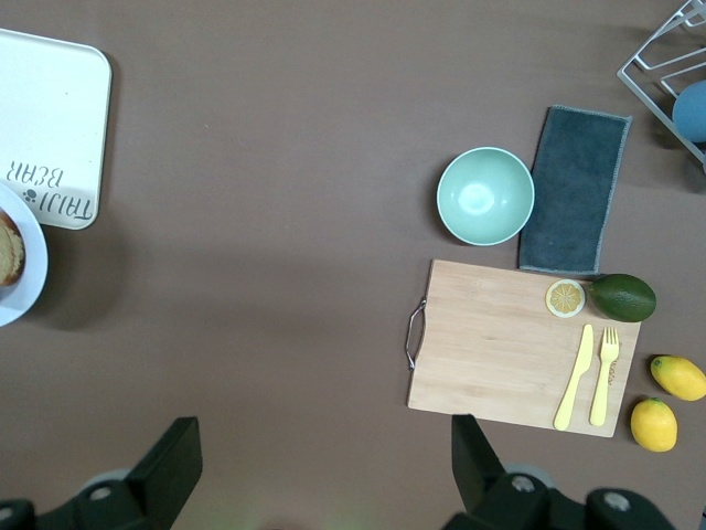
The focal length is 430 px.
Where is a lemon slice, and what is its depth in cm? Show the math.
Location: (565, 298)
Endpoints: (545, 298), (585, 298)
Size in pixels = 585 − 545 = 40 px
True size ≈ 5.9 cm
Depth = focal length × true size / size in pixels = 430 × 5.9 / 40 = 63.4 cm
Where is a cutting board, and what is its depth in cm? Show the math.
Location: (496, 356)
Endpoints: (424, 333), (630, 364)
Size in pixels = √((630 − 424)² + (364 − 333)²) = 208 px
True size ≈ 32.0 cm
Depth = focal length × true size / size in pixels = 430 × 32.0 / 208 = 66.2 cm
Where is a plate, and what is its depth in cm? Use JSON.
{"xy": [18, 297], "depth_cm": 59.5}
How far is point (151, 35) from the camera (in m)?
0.607
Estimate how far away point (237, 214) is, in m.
0.638
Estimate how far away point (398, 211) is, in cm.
63.3
